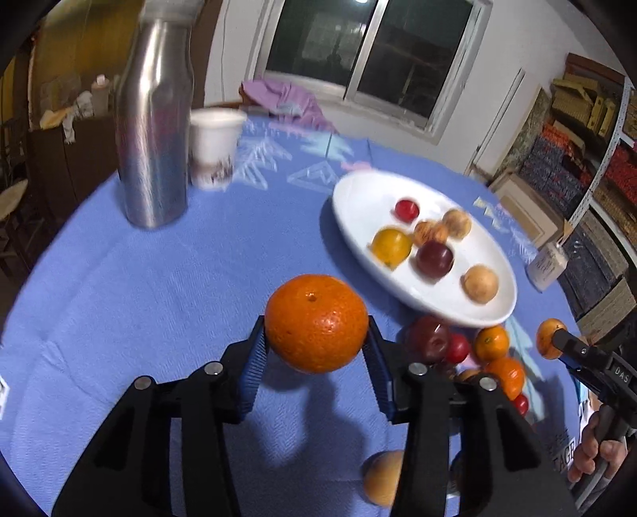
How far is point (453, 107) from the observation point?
3.445 ft

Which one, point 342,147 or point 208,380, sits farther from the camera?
point 342,147

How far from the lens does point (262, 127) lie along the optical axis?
0.431m

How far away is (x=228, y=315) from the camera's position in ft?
0.532

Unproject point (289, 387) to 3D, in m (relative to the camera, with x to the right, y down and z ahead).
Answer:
(-0.016, 0.079, 0.139)

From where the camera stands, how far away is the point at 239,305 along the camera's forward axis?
0.559 feet

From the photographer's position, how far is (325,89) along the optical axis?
45.06 inches

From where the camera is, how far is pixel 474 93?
3.083 ft

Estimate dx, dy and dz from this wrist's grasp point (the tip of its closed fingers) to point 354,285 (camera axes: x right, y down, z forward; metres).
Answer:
(0.036, -0.014, 0.082)

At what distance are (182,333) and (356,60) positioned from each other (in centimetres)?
148.8

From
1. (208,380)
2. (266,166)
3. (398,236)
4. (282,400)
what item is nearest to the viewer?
(208,380)

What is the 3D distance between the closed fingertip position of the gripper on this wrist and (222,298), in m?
0.079

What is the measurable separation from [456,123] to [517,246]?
1.129 meters

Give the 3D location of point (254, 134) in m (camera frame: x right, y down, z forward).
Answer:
(-0.112, -0.237, 0.399)

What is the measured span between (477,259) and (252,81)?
1.062 meters

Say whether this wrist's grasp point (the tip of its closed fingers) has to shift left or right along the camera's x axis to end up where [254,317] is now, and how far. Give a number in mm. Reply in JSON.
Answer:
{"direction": "left", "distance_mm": 42}

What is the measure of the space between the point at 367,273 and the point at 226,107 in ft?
3.316

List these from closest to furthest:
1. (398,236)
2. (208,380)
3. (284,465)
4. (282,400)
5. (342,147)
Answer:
1. (208,380)
2. (284,465)
3. (282,400)
4. (398,236)
5. (342,147)

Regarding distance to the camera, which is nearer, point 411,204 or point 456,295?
point 456,295

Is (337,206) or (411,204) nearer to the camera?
(337,206)

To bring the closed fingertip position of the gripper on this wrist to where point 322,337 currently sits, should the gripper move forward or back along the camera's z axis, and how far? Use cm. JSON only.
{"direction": "back", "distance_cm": 3.9}

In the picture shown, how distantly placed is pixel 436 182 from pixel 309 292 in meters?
0.501

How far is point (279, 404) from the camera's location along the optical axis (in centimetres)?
12.9

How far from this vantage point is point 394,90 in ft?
3.680

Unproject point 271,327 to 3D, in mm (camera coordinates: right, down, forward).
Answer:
(-18, 27, 98)

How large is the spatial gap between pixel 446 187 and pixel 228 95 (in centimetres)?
121.2

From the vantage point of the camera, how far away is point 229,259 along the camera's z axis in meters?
0.197
